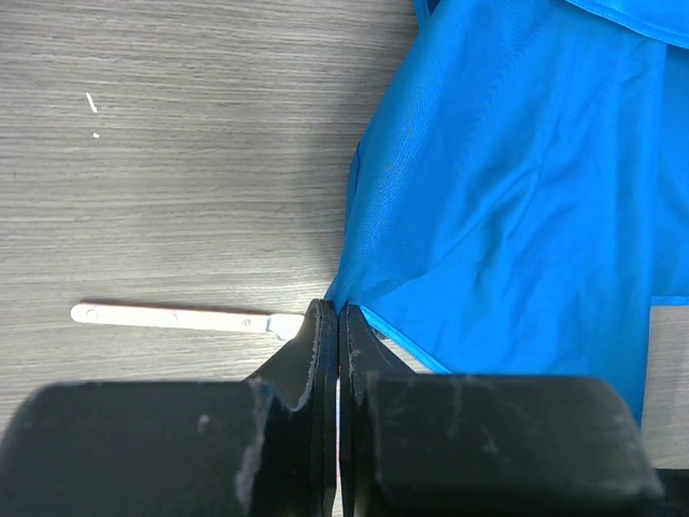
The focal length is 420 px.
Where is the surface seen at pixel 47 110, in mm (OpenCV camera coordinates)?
(-165, -84, 232)

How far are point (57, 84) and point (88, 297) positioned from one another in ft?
0.40

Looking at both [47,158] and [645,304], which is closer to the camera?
[47,158]

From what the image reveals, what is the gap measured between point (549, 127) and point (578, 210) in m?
0.07

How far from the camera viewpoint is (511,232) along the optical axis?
0.30 m

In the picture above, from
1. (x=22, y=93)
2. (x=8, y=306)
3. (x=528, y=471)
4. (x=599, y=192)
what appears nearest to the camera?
(x=528, y=471)

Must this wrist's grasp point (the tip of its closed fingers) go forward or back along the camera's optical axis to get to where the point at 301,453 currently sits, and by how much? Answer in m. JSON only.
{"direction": "back", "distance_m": 0.096}

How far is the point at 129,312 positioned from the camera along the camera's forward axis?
0.26 meters

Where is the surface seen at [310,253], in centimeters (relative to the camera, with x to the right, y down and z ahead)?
(-2.3, -0.5, 27.8)

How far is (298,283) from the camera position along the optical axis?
28.1cm

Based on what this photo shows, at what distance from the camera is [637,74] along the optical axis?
0.30 meters

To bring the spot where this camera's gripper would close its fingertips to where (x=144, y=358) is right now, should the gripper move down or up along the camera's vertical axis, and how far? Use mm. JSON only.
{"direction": "down", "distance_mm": 45}

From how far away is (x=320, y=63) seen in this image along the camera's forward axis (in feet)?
0.84

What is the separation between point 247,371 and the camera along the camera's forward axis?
287 mm

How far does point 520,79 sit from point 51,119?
0.29 m

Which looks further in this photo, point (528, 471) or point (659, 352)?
point (659, 352)

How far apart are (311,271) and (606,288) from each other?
238 millimetres

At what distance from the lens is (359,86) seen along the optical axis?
0.26m

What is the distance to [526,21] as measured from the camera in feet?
0.89

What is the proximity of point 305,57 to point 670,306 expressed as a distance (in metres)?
0.35

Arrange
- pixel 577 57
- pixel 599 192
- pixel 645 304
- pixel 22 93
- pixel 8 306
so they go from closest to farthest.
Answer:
pixel 22 93
pixel 8 306
pixel 577 57
pixel 599 192
pixel 645 304

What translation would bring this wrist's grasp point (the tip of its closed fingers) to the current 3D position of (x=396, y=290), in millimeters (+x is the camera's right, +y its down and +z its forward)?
(39, 2, 144)

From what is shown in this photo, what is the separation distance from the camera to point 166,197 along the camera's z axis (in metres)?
0.25

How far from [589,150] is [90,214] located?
339 millimetres

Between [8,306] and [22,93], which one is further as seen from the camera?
[8,306]

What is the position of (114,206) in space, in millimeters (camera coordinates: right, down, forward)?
(-137, -32, 249)

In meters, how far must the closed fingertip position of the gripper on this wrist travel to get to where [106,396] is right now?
0.12
